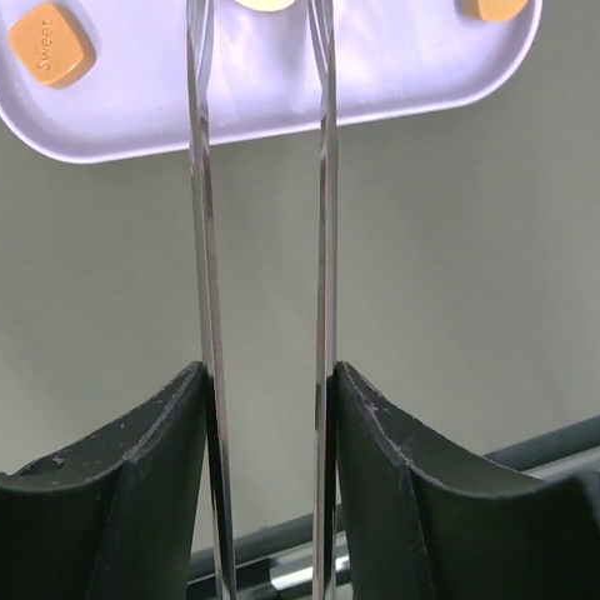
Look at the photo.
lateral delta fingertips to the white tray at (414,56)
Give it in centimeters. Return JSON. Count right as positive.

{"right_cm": 5.9}

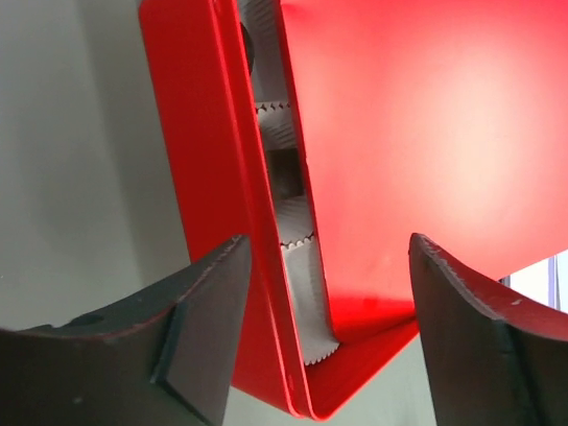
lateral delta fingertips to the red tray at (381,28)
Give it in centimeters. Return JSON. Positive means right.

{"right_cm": 2.4}

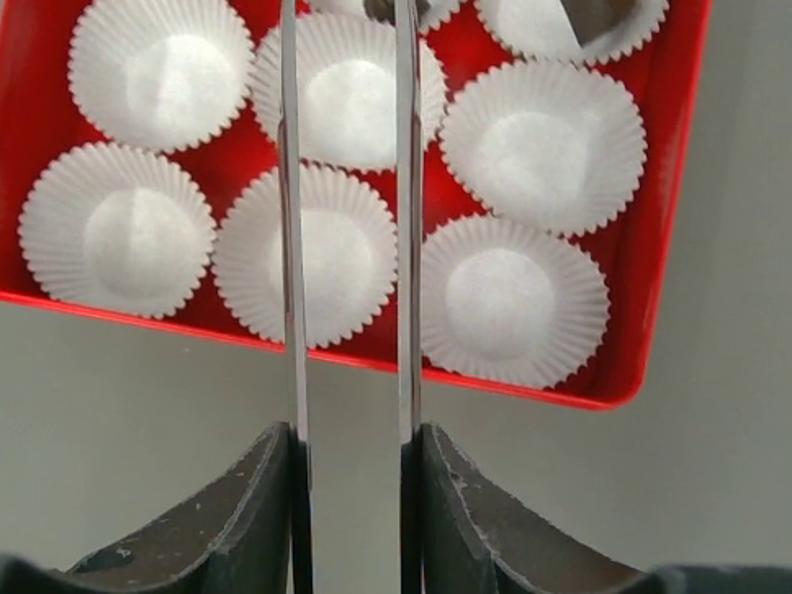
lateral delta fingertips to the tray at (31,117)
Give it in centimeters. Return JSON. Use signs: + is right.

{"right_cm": -13.1}

